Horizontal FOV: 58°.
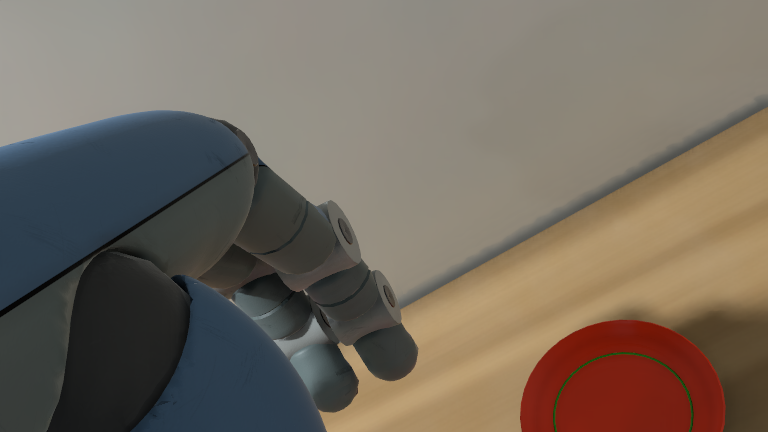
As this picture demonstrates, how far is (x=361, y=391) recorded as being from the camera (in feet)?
1.564

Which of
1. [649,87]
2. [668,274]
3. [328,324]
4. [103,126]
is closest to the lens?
[103,126]

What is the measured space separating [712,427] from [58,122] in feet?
1.177

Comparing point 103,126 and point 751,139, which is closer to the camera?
point 103,126

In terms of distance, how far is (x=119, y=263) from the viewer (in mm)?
116

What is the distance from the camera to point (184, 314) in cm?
11.9

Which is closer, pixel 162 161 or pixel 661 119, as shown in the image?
pixel 162 161

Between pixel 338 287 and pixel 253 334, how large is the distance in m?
0.139

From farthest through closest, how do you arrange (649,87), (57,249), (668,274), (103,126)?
(649,87) → (668,274) → (103,126) → (57,249)

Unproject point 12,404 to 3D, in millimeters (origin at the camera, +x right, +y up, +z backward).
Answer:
(-48, -24, -89)

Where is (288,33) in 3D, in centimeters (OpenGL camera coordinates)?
(-5.2, 9.9, -37.5)

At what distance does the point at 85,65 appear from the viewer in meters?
0.362

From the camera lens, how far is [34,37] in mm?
348

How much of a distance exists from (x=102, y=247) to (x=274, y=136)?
0.992 ft

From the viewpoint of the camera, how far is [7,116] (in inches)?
14.56

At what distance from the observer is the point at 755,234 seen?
0.409 meters

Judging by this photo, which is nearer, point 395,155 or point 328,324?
point 328,324

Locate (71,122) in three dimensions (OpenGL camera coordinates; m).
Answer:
(-0.172, 0.052, -0.380)

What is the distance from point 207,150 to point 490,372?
0.313 m

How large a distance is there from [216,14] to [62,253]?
0.282m

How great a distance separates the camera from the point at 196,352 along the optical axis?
0.113m

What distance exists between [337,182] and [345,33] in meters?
0.100

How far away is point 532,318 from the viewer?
0.447m
